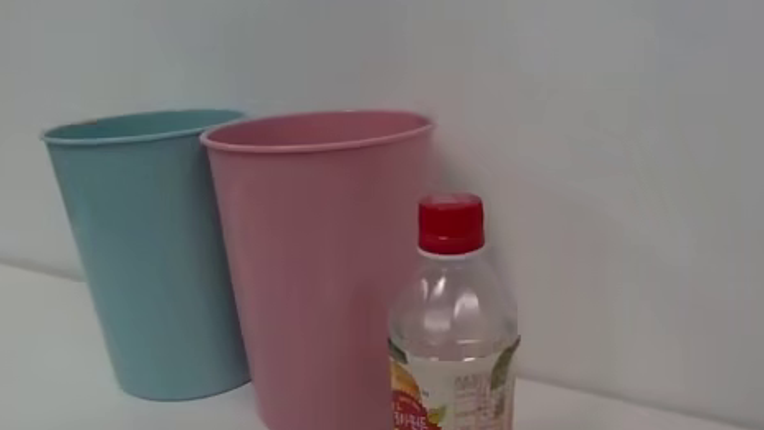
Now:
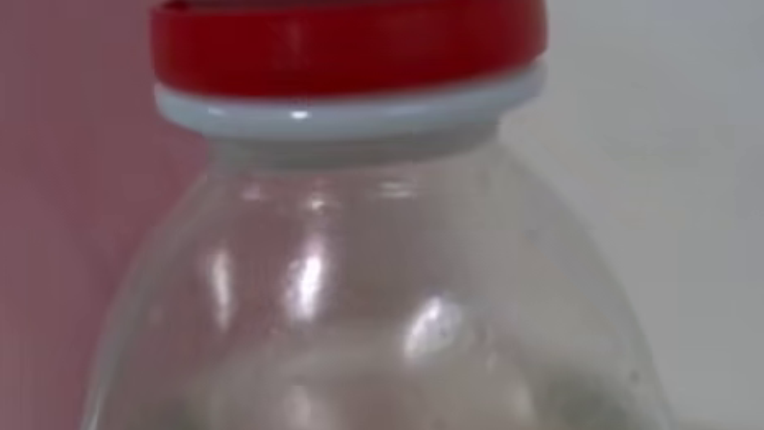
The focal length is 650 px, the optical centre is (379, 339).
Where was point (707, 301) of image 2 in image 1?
[627, 324]
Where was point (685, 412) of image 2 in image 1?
[622, 388]
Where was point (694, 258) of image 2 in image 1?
[619, 301]
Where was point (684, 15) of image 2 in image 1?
[603, 187]
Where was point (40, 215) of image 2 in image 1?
[331, 268]
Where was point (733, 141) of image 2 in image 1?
[631, 244]
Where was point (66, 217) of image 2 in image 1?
[340, 269]
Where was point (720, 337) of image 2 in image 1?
[636, 344]
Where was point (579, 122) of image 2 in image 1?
[558, 232]
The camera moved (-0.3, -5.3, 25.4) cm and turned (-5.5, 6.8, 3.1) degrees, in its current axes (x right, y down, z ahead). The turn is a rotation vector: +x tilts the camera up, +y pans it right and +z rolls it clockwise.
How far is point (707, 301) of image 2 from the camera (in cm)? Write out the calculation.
In image 1: (627, 324)
Lens distortion: small
Without the rotation = (627, 324) rotated by (5.5, -6.8, -3.1) degrees = (541, 252)
Parallax in x = 541 − 707 = -166 px
Pixels from centre = 541 − 379 = 162 px
Depth = (focal length × move right − pixels from centre × move ahead) ÷ parallax = (650 × (-0.3) − 162 × 25.4) ÷ (-166) = (-195 − 4114.8) ÷ (-166) = -4309.8 ÷ (-166) = 26.0 cm
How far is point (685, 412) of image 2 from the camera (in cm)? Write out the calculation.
In image 1: (622, 388)
Lens distortion: small
Without the rotation = (622, 388) rotated by (5.5, -6.8, -3.1) degrees = (538, 314)
Parallax in x = 538 − 685 = -147 px
Pixels from centre = 538 − 379 = 159 px
Depth = (focal length × move right − pixels from centre × move ahead) ÷ parallax = (650 × (-0.3) − 159 × 25.4) ÷ (-147) = (-195 − 4038.6) ÷ (-147) = -4233.6 ÷ (-147) = 28.8 cm
